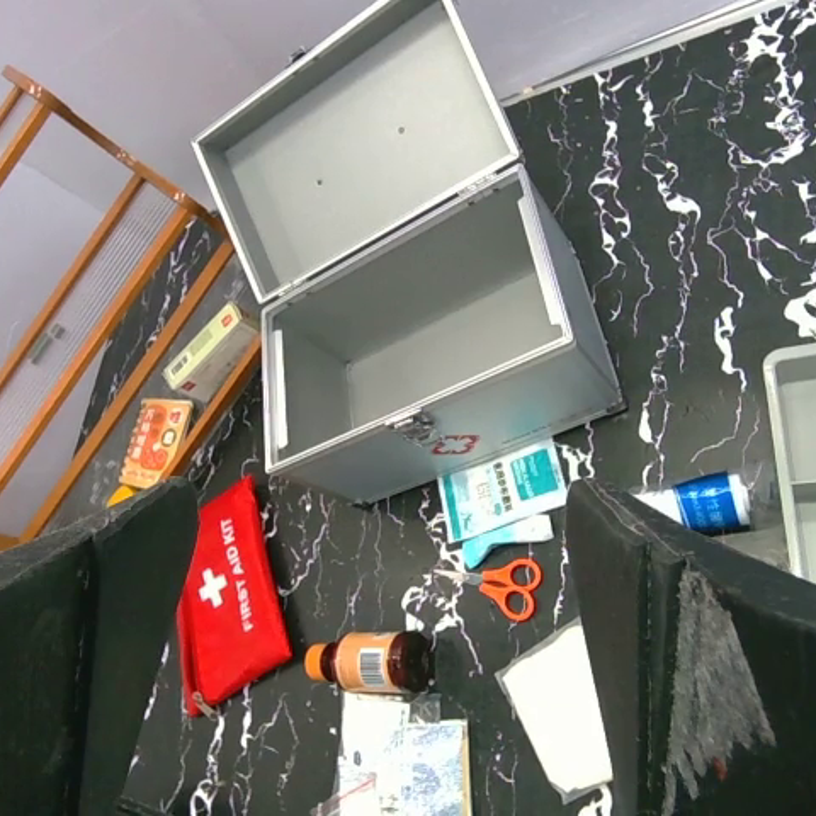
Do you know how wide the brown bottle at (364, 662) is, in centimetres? Approximately 4.1 cm.
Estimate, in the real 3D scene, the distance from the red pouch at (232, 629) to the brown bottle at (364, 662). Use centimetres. Approximately 17.5 cm.
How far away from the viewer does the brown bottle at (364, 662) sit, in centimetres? Approximately 49.1 cm.
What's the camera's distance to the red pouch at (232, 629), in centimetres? Approximately 60.7 cm.
